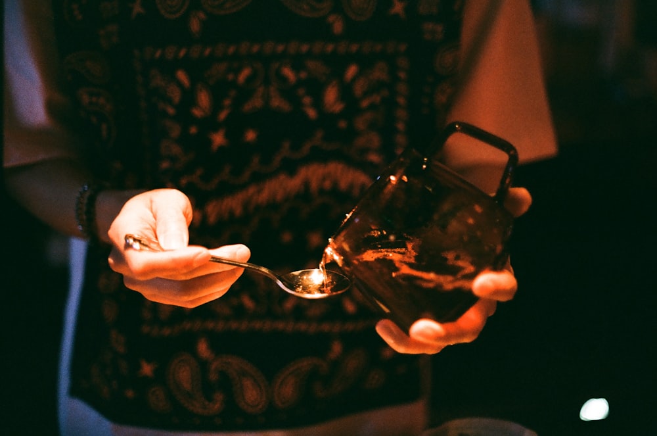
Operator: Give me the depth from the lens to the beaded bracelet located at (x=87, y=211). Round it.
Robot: ~68 centimeters
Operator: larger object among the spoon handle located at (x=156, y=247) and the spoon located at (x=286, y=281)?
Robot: the spoon
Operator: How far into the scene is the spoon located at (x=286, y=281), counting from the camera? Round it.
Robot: ~61 centimeters
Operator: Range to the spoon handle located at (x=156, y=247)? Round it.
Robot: ~57 centimeters
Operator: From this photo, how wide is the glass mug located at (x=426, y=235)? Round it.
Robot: ~14 centimeters
